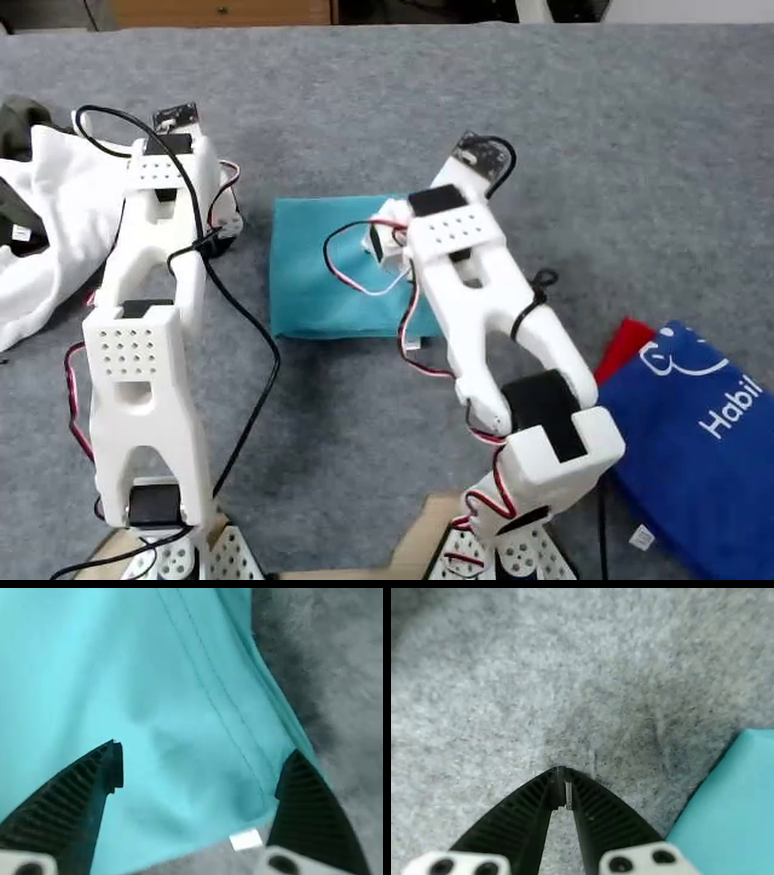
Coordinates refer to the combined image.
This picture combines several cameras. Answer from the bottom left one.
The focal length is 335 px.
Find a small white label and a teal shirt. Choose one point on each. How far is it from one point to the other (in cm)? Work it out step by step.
Small white label: at (246, 839), depth ~ 16.9 cm
Teal shirt: at (95, 667), depth ~ 15.0 cm
Offset in the image plane ~ 11.1 cm
Depth offset = 16.9 - 15.0 = 1.9 cm
Total distance = sqrt(offset in the image plane**2 + depth offset**2) = sqrt(11.1**2 + 1.9**2) = 11.3 cm
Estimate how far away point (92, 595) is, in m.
0.140
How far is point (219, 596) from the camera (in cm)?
12.8
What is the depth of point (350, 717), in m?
0.137
